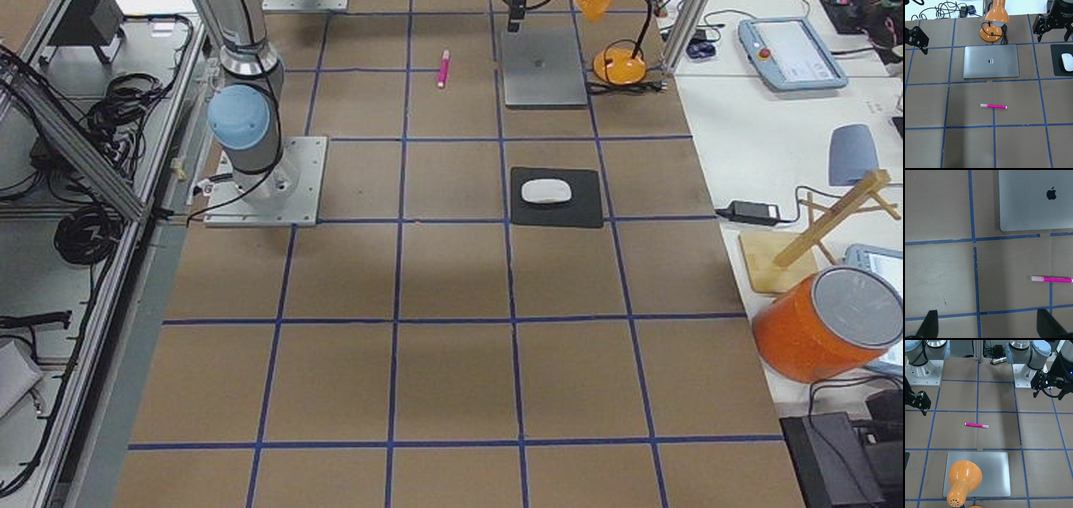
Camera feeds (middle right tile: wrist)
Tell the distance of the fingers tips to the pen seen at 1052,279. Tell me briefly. Measured at the fingertips, my distance to the pen seen at 1052,279 is 43.0 centimetres.
